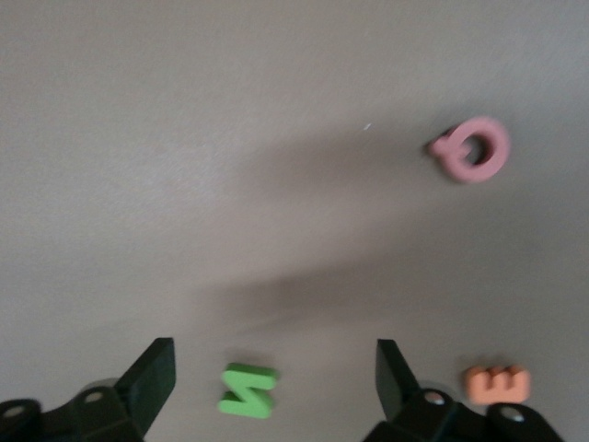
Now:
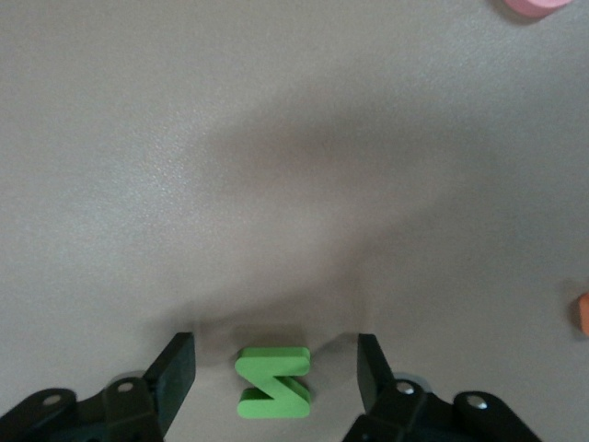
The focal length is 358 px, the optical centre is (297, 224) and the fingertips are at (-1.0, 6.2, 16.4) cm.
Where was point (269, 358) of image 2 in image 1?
[246, 374]
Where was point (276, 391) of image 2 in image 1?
[248, 397]
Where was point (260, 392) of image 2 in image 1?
[236, 396]
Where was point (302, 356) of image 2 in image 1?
[270, 376]
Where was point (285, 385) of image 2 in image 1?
[255, 394]
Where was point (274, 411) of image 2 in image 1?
[244, 410]
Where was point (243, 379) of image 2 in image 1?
[225, 385]
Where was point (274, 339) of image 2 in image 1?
[253, 360]
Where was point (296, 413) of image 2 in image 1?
[259, 415]
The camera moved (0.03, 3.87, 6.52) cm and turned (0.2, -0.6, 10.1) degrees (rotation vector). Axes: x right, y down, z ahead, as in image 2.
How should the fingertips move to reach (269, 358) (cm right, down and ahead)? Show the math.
In image 1: (246, 374)
Lens distortion: small
Corrected for the turn = (246, 374) rotated by (-0.2, 0.6, -10.1) degrees = (277, 382)
Disparity in y = 382 - 358 = 24 px
Pixels from centre = 382 - 224 = 158 px
Depth = (focal length * move down - pixels from centre * move ahead) / disparity = (358 * 3.87 - 158 * 6.52) / 24 = (1385.46 - 1030.16) / 24 = 355.3 / 24 = 14.8 cm
Right of the camera = (x - centre x) * depth / focal length = (269 - 297) * 14.8 / 358 = -1.2 cm
Down from the camera = (y - centre y) * depth / focal length = (358 - 224) * 14.8 / 358 = 5.5 cm
Offset = (right, down, depth) - fingertips = (-1.2, 5.5, 14.8) - (-1.0, 6.2, 16.4) = (-0.2, -0.7, -1.6) cm
Between the fingers? yes
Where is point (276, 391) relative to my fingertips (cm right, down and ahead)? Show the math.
In image 1: (248, 397)
Lens distortion: small, but the point shifts too little to triangulate reliably
Estimated depth ~ 15.5 cm
Right of the camera = (x - centre x) * depth / focal length = (276 - 297) * 15.5 / 358 = -0.9 cm
Down from the camera = (y - centre y) * depth / focal length = (391 - 224) * 15.5 / 358 = 7.2 cm
Offset = (right, down, depth) - fingertips = (-0.9, 7.2, 15.5) - (-1.0, 6.2, 16.4) = (0.1, 1.0, -0.9) cm
Between the fingers? yes
